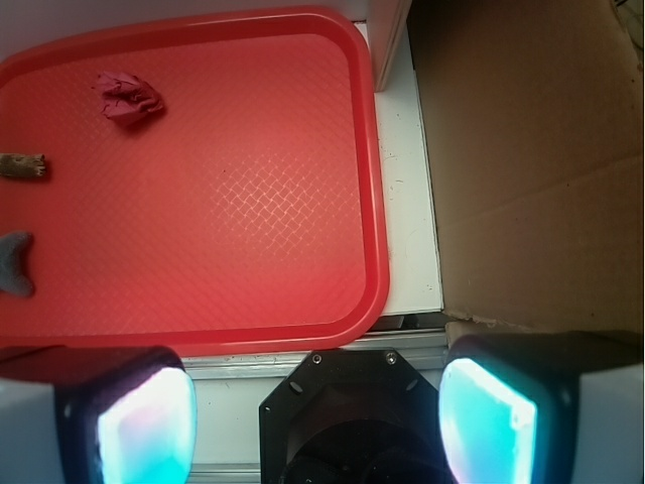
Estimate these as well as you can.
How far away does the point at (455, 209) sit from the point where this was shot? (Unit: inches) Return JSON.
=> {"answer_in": 9.6}
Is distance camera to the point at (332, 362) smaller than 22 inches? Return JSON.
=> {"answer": true}
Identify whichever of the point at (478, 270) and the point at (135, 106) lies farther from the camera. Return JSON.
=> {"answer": "point at (135, 106)"}
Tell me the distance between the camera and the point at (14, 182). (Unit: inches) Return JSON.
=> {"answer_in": 11.6}
